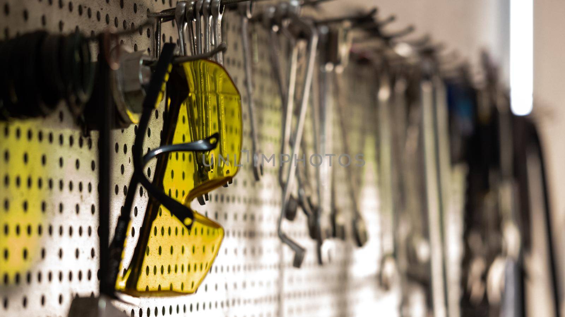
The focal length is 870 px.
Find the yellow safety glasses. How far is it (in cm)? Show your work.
Position in the image: (188, 181)
Opposite edges: (161, 295), (215, 63)
Size in pixels = sqrt((215 - 161)^2 + (295 - 63)^2) = 238 px
Real size ≈ 14.9 cm
Distance = focal length * real size / size in pixels = 870 * 14.9 / 238 = 54.5 cm
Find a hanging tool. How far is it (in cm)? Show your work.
Position in the image: (351, 182)
Opposite edges: (337, 74), (361, 245)
Size in pixels = sqrt((361 - 337)^2 + (245 - 74)^2) = 173 px
Real size ≈ 15.2 cm
Distance = focal length * real size / size in pixels = 870 * 15.2 / 173 = 76.4 cm
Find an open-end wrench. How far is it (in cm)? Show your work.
Position in the image: (298, 132)
Opposite edges: (293, 263), (309, 22)
Size in pixels = sqrt((309 - 293)^2 + (263 - 22)^2) = 242 px
Real size ≈ 19.2 cm
Distance = focal length * real size / size in pixels = 870 * 19.2 / 242 = 69.0 cm
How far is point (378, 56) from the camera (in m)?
0.92
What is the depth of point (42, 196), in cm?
53.9
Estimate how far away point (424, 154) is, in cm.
97.9
